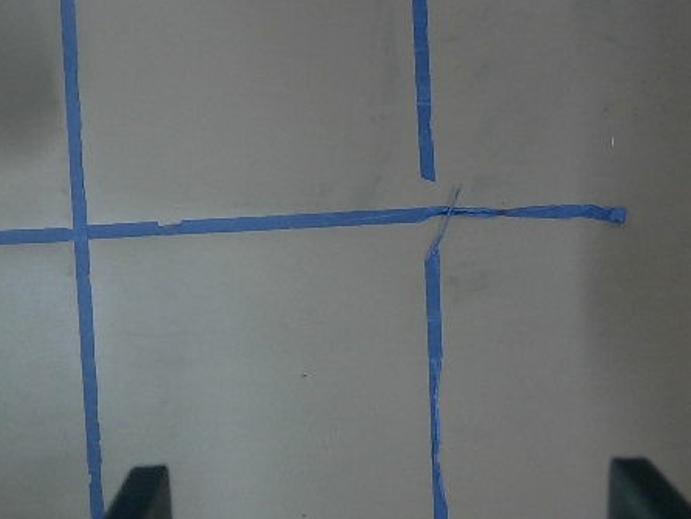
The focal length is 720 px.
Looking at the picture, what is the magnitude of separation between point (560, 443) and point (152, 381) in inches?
11.39

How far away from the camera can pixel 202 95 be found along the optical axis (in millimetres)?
490

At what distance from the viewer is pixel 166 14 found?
1.590 feet

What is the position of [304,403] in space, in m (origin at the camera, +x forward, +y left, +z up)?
(0.512, 0.029, -0.101)

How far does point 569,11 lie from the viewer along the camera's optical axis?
488 millimetres

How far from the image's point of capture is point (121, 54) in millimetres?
487

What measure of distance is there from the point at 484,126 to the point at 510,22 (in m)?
0.07

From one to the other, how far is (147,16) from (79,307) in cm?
20.8

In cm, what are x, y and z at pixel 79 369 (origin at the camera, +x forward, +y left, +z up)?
(50.7, 18.7, -7.7)

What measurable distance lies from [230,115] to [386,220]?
0.13 meters

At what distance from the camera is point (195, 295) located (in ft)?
1.65

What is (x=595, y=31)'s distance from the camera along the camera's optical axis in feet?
1.61

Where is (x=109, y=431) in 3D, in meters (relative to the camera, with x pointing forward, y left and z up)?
(0.512, 0.167, -0.121)

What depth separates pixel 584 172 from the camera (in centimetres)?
49.9

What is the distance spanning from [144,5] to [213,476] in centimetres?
33.2

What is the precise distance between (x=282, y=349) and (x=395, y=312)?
83mm

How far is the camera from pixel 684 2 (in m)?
0.49

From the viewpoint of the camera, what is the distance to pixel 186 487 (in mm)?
516
